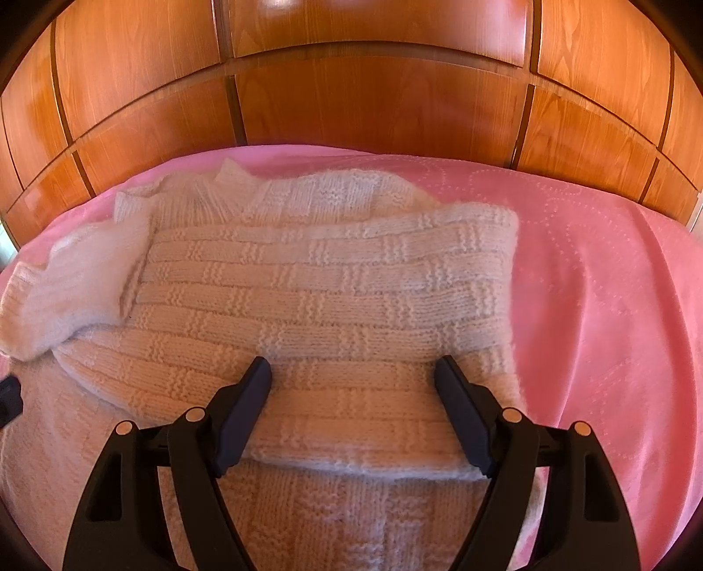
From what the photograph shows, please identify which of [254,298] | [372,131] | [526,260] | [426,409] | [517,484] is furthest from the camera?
[372,131]

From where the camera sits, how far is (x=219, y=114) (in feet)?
0.852

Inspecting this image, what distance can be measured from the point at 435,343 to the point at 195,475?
0.106 meters

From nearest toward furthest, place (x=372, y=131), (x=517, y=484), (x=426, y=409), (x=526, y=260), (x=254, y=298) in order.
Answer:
(x=517, y=484) → (x=426, y=409) → (x=254, y=298) → (x=526, y=260) → (x=372, y=131)

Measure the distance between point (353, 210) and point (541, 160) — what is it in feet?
0.981

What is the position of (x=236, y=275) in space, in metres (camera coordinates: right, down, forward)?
(-0.065, -0.010, 0.144)

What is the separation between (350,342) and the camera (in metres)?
0.121

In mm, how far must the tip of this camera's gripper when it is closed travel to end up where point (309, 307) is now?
36

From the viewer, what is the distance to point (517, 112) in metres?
0.224

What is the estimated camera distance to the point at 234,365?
0.117 meters

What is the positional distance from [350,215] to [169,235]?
133 mm

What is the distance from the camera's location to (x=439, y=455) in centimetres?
9.6

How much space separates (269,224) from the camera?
163mm

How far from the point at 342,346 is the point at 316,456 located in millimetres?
51

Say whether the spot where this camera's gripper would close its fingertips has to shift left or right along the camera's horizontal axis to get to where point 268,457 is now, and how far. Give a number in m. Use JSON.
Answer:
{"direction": "left", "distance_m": 0.037}

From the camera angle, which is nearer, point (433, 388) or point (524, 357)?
point (433, 388)

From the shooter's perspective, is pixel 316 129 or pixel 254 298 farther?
pixel 316 129

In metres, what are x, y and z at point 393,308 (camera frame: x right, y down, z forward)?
(0.020, 0.008, 0.128)

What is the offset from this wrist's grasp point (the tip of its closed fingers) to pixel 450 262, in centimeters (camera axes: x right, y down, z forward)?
(5.0, -5.2, 0.3)

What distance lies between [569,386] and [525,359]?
3.9 centimetres

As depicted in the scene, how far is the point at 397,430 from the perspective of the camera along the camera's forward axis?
10.3 centimetres

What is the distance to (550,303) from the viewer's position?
16.3 centimetres

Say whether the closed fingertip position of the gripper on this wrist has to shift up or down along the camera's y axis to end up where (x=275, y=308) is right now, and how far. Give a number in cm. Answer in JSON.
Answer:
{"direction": "up", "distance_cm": 2.8}

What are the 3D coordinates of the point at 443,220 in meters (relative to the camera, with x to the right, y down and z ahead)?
(0.053, -0.041, 0.145)

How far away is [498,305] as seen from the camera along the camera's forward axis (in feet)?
0.397

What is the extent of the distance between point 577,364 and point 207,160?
0.427 metres

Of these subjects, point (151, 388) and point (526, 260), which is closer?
point (151, 388)
